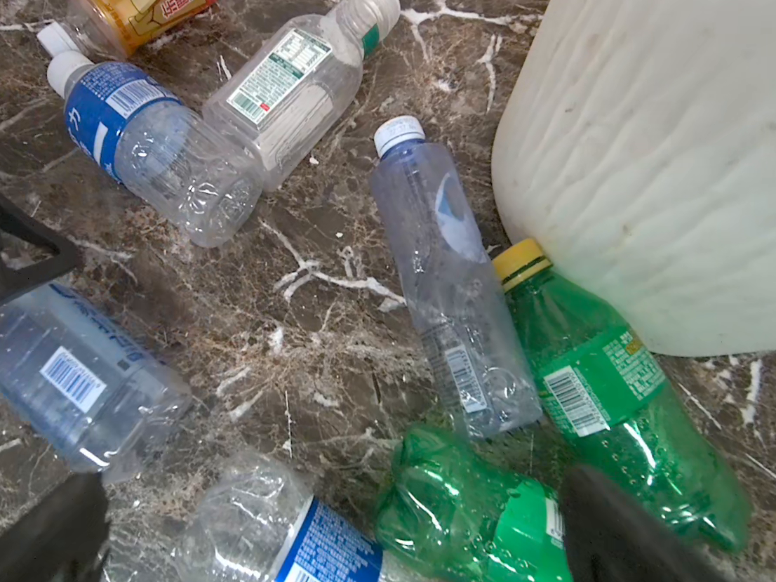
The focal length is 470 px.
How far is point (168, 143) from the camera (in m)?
0.276
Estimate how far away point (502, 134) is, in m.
0.312
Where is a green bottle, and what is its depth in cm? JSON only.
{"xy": [607, 398], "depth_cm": 23.2}
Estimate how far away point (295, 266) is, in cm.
31.5
